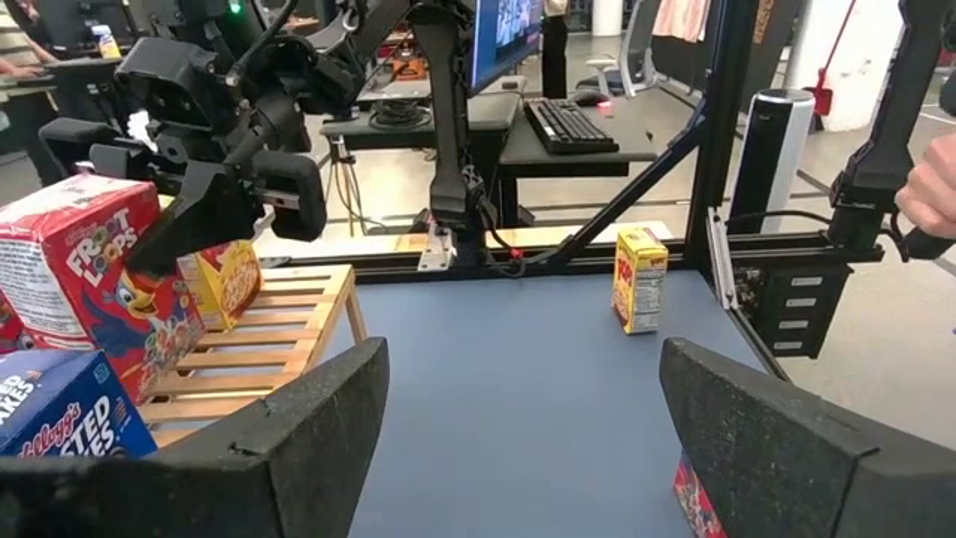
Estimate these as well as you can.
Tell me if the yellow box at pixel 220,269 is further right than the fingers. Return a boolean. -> False
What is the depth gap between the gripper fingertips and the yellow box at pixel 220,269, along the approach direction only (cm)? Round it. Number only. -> 28
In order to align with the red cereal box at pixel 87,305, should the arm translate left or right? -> left
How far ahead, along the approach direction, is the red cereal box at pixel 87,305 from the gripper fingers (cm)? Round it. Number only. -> 13
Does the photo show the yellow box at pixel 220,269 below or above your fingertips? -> Above
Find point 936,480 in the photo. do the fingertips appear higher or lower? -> Higher
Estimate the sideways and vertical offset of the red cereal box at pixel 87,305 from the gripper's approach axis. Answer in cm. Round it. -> 22 to the left and 5 down
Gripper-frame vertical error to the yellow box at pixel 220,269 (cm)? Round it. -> 8 down
